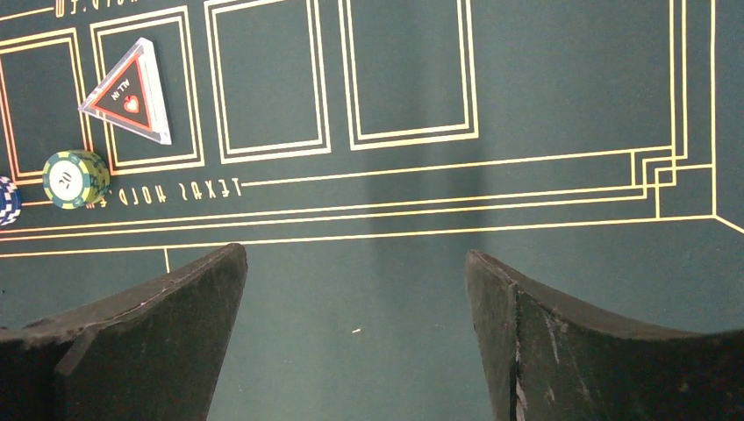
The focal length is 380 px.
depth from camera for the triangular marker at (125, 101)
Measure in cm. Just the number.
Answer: 25.6
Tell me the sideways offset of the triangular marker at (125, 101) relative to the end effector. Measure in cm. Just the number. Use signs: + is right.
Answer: -16.2
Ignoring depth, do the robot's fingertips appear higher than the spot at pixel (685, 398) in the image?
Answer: yes
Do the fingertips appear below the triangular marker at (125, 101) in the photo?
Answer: yes
